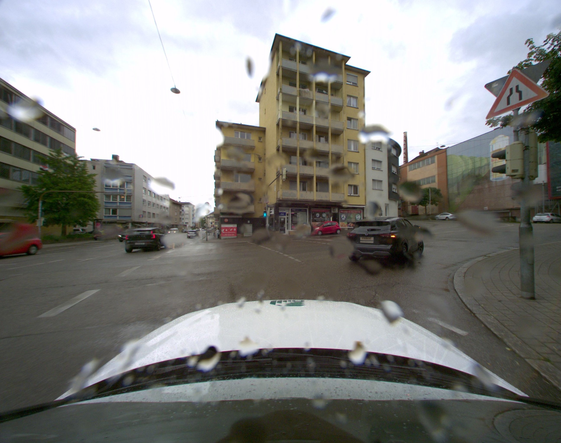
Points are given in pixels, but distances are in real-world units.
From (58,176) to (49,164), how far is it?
1764mm

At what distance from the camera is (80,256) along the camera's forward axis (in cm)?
1220

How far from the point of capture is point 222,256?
9686mm

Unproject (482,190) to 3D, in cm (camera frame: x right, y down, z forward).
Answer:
(4174, -630, 4434)

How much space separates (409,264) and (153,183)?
66648mm

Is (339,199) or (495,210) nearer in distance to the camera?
(339,199)

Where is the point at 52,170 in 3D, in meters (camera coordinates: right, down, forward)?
(-31.45, -6.62, 28.49)

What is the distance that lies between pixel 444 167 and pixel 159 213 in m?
79.8

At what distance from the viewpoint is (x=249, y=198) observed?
3366 cm

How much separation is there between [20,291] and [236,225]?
76.4ft

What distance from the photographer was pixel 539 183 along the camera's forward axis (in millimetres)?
33322

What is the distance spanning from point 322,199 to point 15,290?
2294cm

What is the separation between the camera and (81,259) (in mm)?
10460

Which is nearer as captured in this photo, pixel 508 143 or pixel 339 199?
pixel 508 143

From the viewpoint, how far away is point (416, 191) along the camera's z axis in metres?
51.2

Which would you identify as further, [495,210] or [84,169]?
[495,210]

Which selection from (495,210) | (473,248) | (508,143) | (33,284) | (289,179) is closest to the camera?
(508,143)

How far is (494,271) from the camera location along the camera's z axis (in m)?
5.46

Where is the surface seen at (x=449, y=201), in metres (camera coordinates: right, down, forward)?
(40.54, -4.45, 51.46)

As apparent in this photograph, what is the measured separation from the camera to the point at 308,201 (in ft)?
82.8

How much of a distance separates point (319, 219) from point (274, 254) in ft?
76.2

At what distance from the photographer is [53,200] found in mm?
25824

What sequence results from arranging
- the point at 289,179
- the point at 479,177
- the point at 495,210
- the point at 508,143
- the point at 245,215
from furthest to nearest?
the point at 479,177 → the point at 495,210 → the point at 245,215 → the point at 289,179 → the point at 508,143
